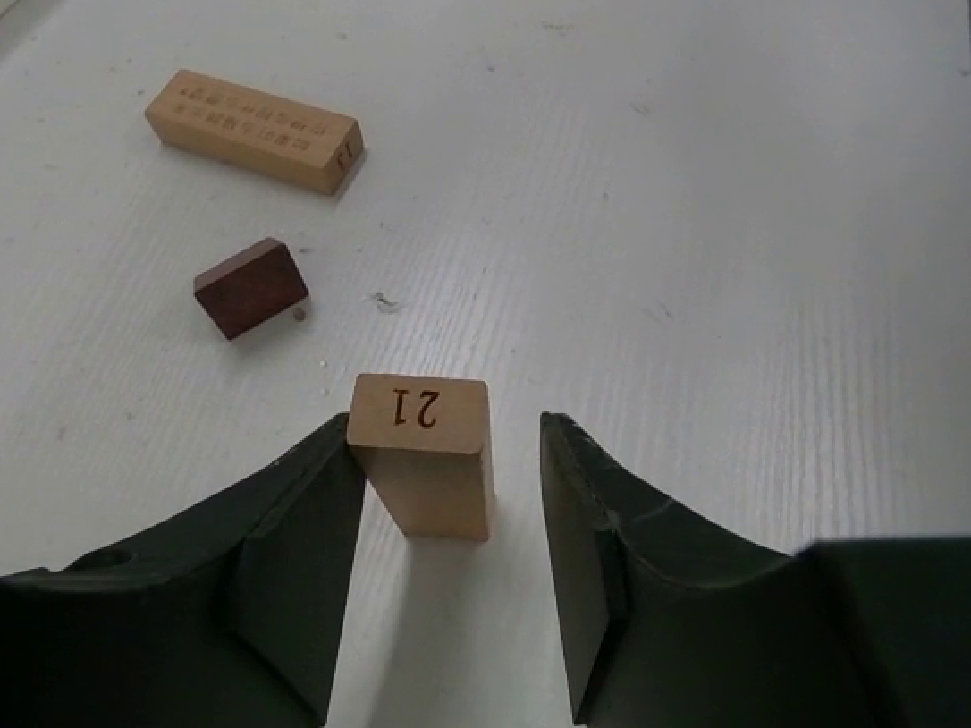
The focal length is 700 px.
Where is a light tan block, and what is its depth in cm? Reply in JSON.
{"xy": [233, 124], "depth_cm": 24.3}
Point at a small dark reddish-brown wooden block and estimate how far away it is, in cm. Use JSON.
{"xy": [258, 281], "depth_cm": 21.0}
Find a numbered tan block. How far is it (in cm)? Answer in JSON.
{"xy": [417, 428], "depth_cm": 12.7}
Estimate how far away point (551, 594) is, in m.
0.181
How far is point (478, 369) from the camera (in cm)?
21.2
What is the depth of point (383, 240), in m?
0.235
